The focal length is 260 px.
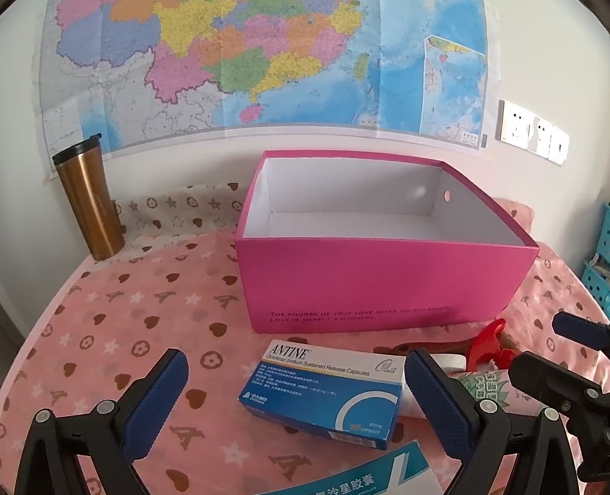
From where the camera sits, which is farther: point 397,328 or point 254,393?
point 397,328

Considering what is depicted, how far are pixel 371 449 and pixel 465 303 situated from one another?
163mm

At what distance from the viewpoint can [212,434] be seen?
149mm

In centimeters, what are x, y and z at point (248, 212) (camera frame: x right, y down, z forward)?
(-5.0, -3.2, 23.1)

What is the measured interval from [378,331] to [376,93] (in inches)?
13.63

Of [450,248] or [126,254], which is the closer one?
[450,248]

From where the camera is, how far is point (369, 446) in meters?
0.12

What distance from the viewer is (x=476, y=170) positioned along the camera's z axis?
1.360 feet

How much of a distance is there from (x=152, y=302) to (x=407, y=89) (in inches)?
18.63

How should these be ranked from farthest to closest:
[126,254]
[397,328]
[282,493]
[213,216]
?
[213,216], [126,254], [397,328], [282,493]

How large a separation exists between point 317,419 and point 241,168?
0.38 m

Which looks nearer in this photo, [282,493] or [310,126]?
[282,493]

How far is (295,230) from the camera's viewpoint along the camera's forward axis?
38.5 cm

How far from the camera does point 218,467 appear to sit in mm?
127

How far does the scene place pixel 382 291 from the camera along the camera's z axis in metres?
0.21

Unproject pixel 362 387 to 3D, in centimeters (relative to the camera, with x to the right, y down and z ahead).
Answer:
(3.6, 8.5, 14.3)

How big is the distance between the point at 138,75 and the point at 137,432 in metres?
0.50

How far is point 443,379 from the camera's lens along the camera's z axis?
0.08m

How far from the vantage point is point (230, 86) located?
344 millimetres

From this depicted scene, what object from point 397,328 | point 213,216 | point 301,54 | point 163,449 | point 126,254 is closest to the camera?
point 163,449

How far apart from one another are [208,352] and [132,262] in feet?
0.70

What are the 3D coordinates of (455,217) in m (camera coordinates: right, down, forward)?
(0.232, -0.052, 0.358)

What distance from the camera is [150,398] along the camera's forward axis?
0.07 metres
